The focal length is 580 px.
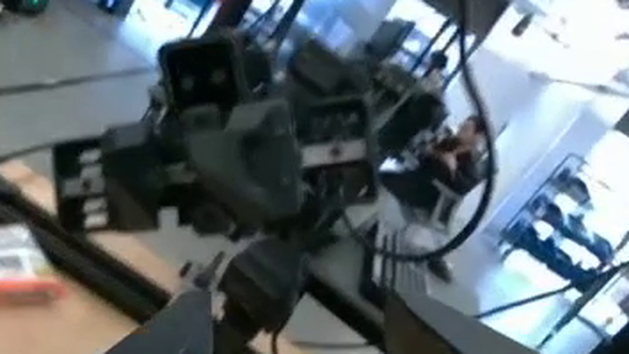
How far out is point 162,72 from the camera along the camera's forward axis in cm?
32.6

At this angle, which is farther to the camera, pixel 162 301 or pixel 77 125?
pixel 77 125

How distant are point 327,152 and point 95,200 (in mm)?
135

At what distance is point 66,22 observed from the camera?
502.6cm

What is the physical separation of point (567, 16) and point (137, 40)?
363.1cm

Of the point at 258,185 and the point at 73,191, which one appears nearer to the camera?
the point at 258,185

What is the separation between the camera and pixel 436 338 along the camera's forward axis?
0.279 feet

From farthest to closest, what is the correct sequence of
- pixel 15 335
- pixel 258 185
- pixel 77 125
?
pixel 77 125, pixel 15 335, pixel 258 185

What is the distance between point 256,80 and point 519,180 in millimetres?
5113

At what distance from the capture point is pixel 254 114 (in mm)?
288

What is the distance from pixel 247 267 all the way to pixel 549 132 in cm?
489.5

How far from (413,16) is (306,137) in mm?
4544

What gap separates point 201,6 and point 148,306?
4.605 meters

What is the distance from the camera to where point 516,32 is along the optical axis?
509.0cm

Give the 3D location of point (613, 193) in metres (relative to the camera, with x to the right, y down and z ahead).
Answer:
(2.411, 0.139, 5.004)

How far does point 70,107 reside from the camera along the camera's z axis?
3471 millimetres

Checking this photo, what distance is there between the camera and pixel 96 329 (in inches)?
23.46

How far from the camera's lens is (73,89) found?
12.287 feet

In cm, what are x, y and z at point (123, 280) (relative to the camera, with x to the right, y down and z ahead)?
(-24.0, 12.9, 69.5)

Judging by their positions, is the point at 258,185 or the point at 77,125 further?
the point at 77,125

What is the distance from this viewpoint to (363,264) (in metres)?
1.098

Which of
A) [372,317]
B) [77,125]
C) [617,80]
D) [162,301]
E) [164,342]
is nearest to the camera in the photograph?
[164,342]

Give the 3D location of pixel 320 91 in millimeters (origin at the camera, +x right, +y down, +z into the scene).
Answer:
(3, -55, 379)
